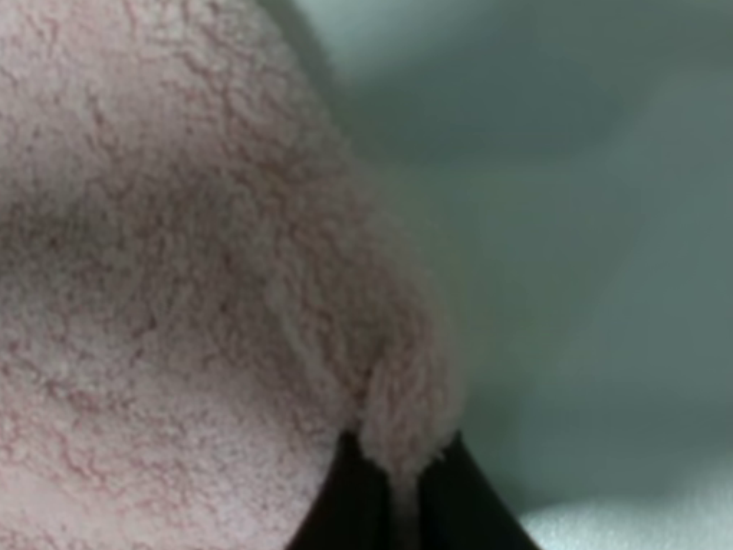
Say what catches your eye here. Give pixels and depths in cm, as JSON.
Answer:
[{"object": "towel", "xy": [115, 224], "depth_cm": 11.2}]

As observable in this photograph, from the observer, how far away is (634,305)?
109 millimetres

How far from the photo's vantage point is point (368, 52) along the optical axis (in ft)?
0.352

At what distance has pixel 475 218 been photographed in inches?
4.32

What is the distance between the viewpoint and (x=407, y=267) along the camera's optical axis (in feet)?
0.359

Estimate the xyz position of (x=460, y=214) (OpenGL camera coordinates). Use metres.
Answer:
(0.012, 0.008, -0.110)

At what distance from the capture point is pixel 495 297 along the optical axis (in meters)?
0.112

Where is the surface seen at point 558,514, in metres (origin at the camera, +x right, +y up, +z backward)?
(0.026, -0.032, -0.117)

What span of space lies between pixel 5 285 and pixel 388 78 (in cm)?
5.6

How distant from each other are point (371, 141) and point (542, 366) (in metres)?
0.036

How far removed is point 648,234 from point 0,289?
0.083 m

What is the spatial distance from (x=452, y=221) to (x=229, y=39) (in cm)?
3.5

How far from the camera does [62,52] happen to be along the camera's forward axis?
0.358ft

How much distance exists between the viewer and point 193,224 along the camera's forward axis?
110mm

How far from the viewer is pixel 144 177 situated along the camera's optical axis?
0.111m
